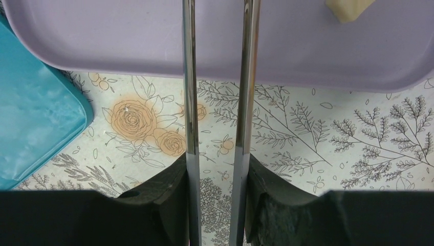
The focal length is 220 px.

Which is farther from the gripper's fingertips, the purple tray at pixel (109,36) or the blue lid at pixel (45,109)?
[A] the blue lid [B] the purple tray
[A] the blue lid
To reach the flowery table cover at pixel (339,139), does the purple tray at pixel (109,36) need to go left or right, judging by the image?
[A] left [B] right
[B] right
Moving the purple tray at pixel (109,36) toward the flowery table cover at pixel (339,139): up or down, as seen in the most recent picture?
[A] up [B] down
[B] down
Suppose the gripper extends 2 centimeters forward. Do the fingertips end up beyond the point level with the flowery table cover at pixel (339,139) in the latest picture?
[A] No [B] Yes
[A] No
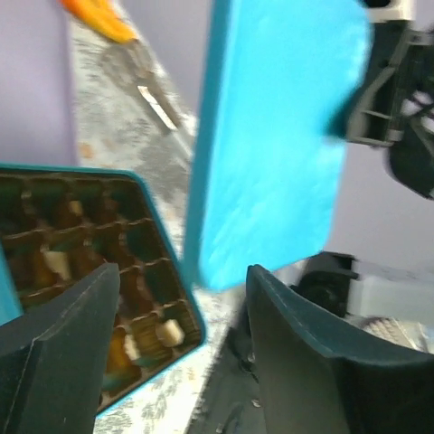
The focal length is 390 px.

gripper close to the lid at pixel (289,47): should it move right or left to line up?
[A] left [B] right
[B] right
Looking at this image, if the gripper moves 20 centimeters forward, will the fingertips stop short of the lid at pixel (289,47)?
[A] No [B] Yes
[A] No
